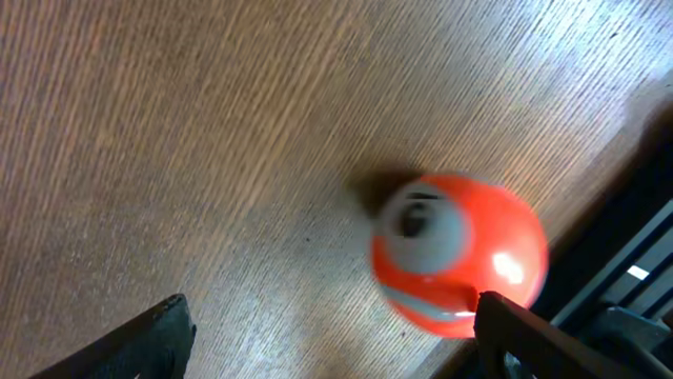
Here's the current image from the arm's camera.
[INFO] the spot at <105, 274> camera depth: 143 millimetres
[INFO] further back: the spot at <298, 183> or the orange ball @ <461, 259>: The spot at <298, 183>
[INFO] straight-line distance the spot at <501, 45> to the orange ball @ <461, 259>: 80 millimetres
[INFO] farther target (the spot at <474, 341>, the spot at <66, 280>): The spot at <474, 341>
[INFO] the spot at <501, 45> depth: 124 millimetres
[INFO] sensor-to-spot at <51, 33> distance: 104 millimetres
